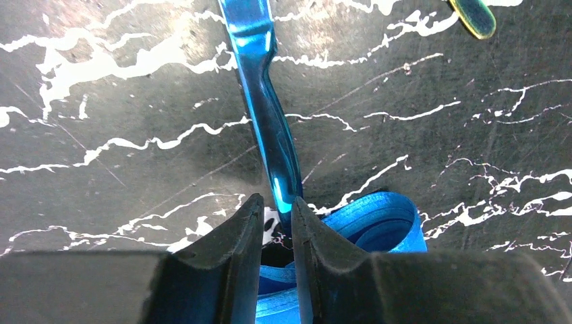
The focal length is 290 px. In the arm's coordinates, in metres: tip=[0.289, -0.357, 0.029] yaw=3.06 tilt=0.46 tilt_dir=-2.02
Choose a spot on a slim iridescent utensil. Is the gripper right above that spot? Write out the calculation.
Slim iridescent utensil: pixel (247, 15)
Going straight down, the gripper lands at: (273, 190)
Gap right in the image ≈ -0.009 m
Gap up in the image ≈ 0.085 m
Image right, in the arm's axes = (cos(yaw), sin(yaw)) = (cos(3.06), sin(3.06)) = (-0.997, 0.082)
Image up, in the arm's axes = (-sin(yaw), cos(yaw)) = (-0.082, -0.997)
Move = gap right × image right + gap up × image up = -0.009 × (-0.997, 0.082) + 0.085 × (-0.082, -0.997) = (0.002, -0.085) m
Goal = tip + move = (0.289, -0.357) + (0.002, -0.085) = (0.291, -0.442) m
Distance to move = √(0.002² + (-0.085)²) = 0.085 m
Lined up (within 0.02 m)? 0.085 ≥ 0.02, so no
